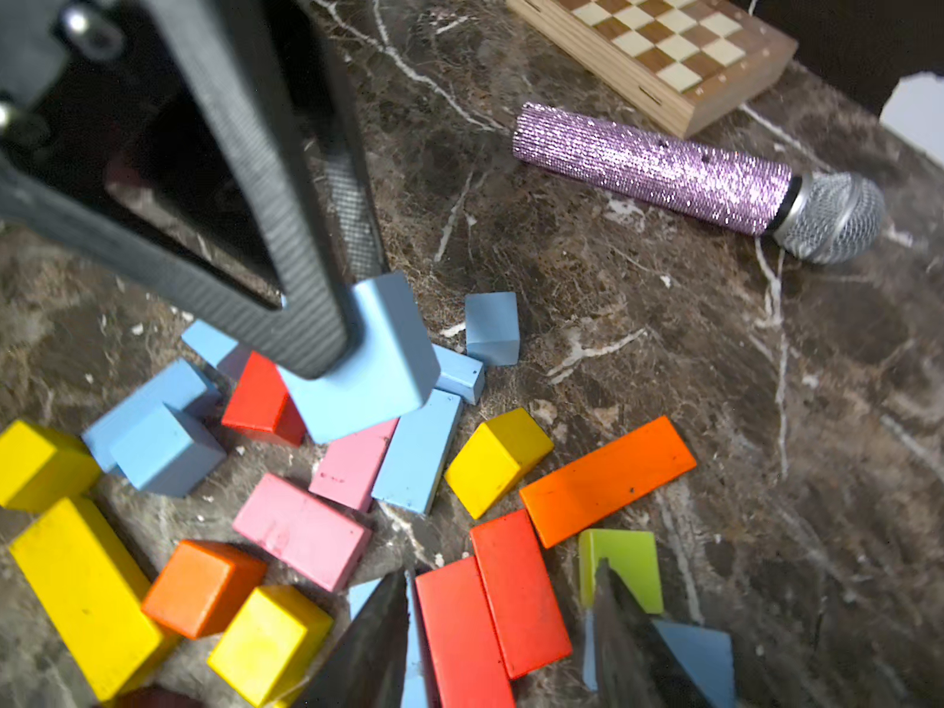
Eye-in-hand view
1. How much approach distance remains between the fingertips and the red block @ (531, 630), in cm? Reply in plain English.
Along where the gripper points, the separation between its tips and the red block @ (531, 630) is 4.5 cm.
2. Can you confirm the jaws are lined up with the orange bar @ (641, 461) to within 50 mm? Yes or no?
No.
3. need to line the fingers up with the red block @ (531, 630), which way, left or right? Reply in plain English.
The red block @ (531, 630) lies to the gripper's right.
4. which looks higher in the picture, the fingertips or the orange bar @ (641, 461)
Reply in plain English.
In the picture, the orange bar @ (641, 461) appears higher than the fingertips.
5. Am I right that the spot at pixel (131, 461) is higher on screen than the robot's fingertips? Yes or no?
Yes.
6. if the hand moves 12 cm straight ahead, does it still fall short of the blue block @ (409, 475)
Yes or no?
No.
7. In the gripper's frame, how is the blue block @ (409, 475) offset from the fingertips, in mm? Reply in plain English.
The TCP reaches the blue block @ (409, 475) after a tool-frame translation of 44 mm left, 50 mm down and 94 mm forward.
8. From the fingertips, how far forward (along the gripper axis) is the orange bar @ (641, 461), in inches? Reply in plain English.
Counting only the direction the gripper points, the orange bar @ (641, 461) is ahead of the jaw tips by 4.0 in.
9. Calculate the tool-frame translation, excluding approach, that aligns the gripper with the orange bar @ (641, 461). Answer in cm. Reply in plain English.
The alignment correction needed for the orange bar @ (641, 461) in the end effector's frame is 7.5 cm right and 4.5 cm down.
